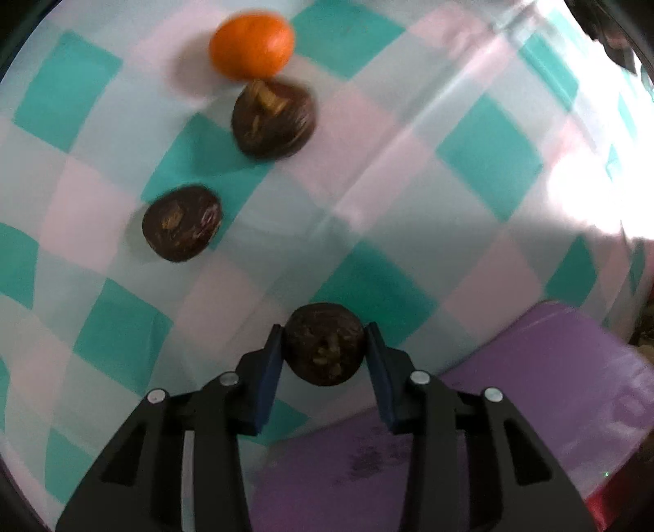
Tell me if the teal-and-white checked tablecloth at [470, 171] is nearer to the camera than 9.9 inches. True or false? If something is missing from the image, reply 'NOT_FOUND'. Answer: True.
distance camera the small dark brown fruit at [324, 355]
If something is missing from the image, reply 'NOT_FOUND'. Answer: Roughly 4.4 inches.
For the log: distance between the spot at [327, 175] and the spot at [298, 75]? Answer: Roughly 2.7 inches.
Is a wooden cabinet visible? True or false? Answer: False.
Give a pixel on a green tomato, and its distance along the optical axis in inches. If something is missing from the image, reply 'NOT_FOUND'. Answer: NOT_FOUND
